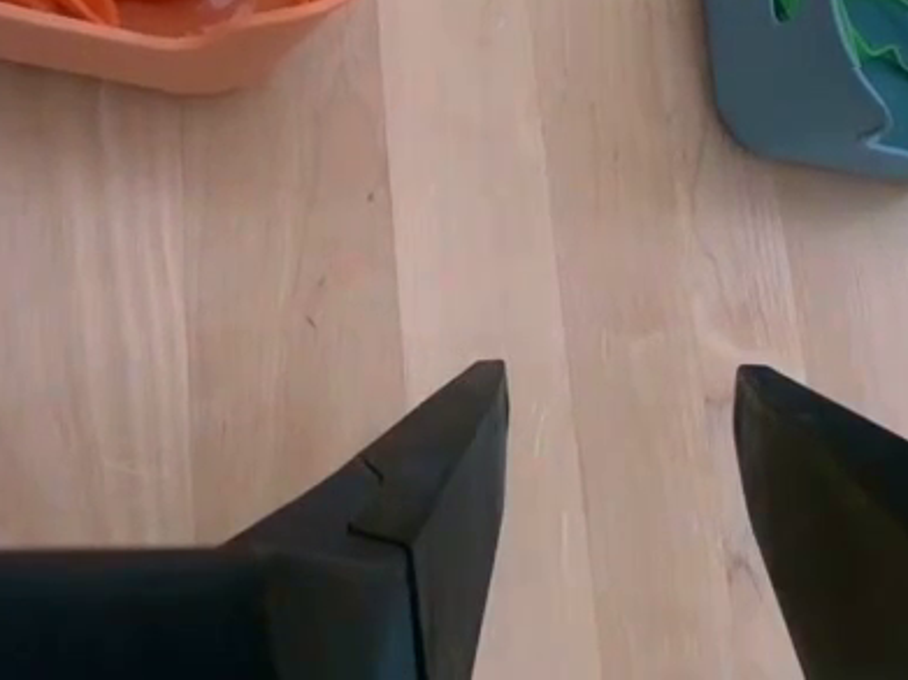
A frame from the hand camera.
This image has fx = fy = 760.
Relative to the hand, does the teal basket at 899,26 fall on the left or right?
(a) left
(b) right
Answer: (b) right
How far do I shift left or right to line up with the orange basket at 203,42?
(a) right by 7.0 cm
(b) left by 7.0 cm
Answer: (b) left by 7.0 cm
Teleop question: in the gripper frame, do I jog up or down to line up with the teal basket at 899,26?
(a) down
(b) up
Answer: (b) up
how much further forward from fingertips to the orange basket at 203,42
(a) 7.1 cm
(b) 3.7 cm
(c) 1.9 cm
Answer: (b) 3.7 cm
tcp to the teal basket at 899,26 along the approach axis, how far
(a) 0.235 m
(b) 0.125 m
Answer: (a) 0.235 m
